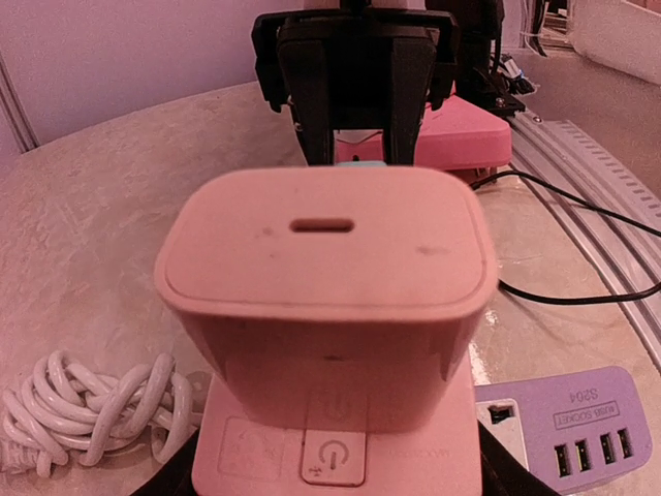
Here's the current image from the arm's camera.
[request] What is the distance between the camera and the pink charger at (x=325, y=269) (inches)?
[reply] Depth: 1.7 inches.
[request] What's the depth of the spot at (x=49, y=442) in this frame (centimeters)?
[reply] The camera is 11.8 centimeters from the spot at (x=49, y=442).
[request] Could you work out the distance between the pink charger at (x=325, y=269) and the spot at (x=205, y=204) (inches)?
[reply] My estimate is 0.8 inches.
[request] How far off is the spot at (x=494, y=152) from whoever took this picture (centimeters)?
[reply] The spot at (x=494, y=152) sits about 24.4 centimeters away.
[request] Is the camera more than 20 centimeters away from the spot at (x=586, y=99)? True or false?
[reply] True.
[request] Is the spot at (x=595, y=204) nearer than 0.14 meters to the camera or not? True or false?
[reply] False.
